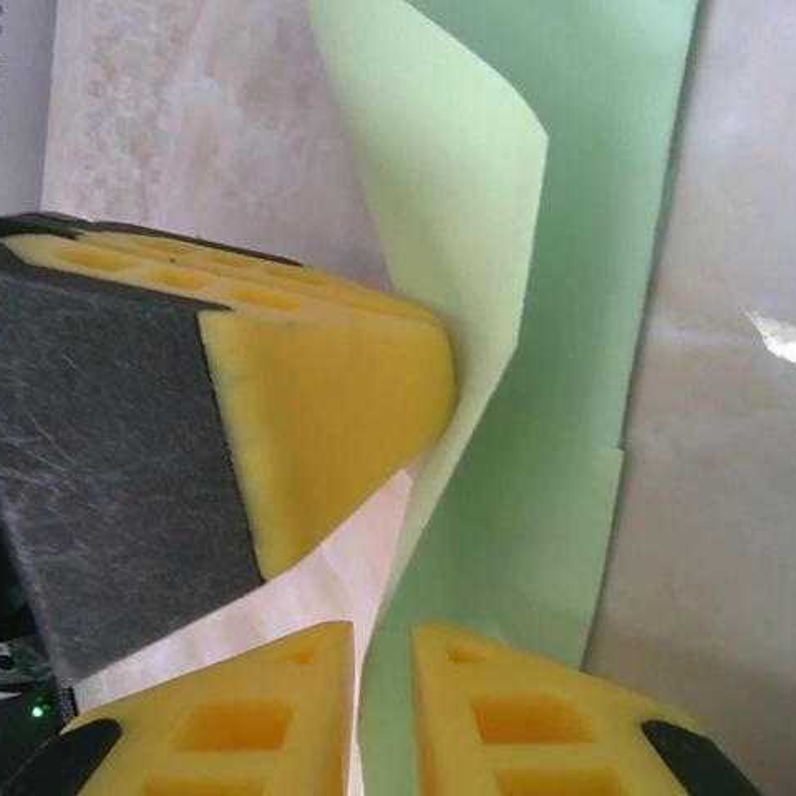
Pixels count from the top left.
Counting only the direction the gripper points, the paper @ (579, 249) is ahead of the jaw tips by 2.5 cm.
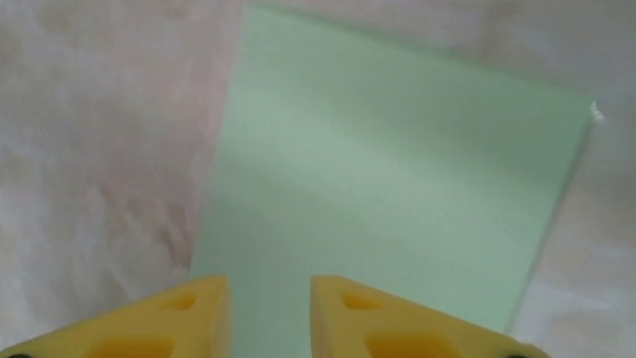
Counting only the direction the gripper points, the paper @ (402, 176) is ahead of the jaw tips by 4.4 cm.
